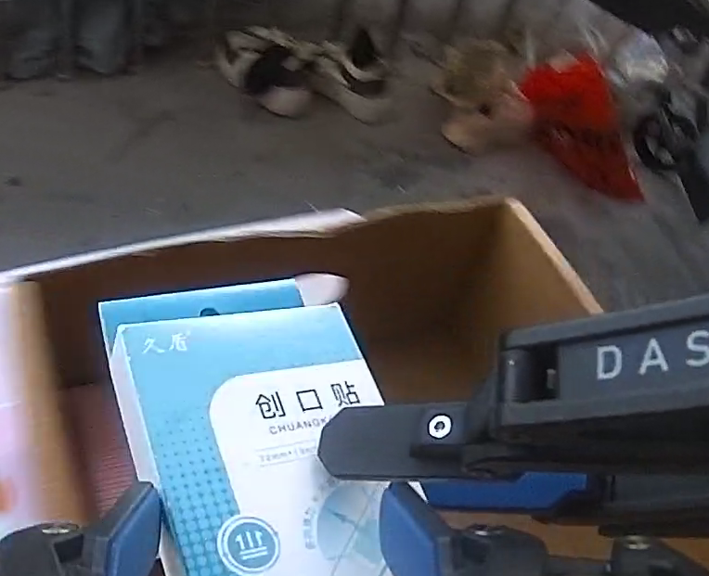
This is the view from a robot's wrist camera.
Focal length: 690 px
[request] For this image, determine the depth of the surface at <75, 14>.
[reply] Approximately 117.9cm
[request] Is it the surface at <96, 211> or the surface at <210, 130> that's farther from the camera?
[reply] The surface at <210, 130>
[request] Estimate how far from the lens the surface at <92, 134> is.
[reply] Approximately 116.4cm
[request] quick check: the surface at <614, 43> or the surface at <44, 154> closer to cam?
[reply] The surface at <44, 154>
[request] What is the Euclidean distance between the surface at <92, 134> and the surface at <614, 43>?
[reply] Approximately 107.6cm
